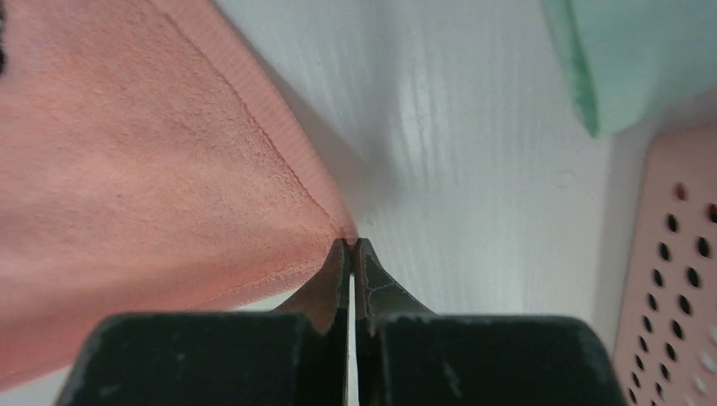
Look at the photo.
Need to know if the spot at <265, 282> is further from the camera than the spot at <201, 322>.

yes

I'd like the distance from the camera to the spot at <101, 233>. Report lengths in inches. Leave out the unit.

6.5

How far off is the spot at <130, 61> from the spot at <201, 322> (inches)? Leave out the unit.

5.3

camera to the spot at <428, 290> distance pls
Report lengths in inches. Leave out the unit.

7.6

